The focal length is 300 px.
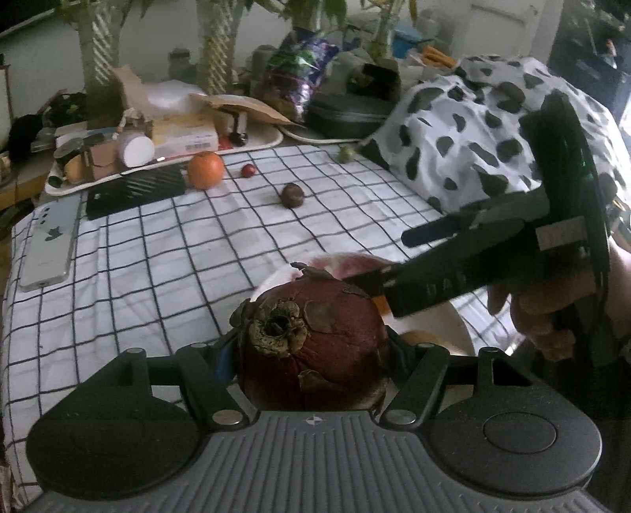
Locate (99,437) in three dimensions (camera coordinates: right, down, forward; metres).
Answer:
(-0.048, 0.039, 0.043)

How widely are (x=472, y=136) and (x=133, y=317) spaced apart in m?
0.627

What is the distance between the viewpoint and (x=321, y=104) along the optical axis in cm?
50.0

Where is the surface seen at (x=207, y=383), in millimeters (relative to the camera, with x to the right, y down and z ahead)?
(-30, 34, 74)

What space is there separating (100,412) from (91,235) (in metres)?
0.322

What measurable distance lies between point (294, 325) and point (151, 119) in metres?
0.455

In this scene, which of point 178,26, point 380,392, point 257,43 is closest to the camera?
point 380,392

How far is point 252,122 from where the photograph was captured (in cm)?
51.6

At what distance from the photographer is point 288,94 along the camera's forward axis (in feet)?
1.599

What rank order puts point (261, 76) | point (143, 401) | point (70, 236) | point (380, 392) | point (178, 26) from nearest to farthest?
1. point (143, 401)
2. point (380, 392)
3. point (70, 236)
4. point (261, 76)
5. point (178, 26)

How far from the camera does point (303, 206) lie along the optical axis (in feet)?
1.238

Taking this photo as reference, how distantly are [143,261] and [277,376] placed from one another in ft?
0.792

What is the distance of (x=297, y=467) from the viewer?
4.5 cm

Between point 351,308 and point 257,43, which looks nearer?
point 351,308

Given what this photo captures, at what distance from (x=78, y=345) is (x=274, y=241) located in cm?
23.2

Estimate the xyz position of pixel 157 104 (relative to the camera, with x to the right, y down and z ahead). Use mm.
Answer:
(-276, -281, 412)

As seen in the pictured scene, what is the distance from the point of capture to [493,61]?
1.804 feet

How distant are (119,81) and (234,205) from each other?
0.293 metres

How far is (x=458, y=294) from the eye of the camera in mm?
128

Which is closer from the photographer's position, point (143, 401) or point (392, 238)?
point (143, 401)

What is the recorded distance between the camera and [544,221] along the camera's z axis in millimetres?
112

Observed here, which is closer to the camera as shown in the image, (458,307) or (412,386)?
(412,386)

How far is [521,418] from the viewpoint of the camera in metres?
0.049
